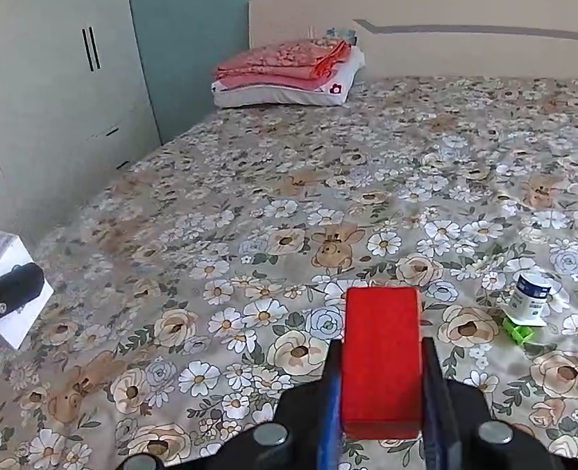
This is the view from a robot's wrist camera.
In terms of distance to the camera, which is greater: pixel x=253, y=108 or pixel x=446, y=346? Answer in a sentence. It's pixel x=253, y=108.
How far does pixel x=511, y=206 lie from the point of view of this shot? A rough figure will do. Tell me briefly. Somewhere near 813 millimeters.
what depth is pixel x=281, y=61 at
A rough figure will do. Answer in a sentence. It's about 1719 millimeters away.
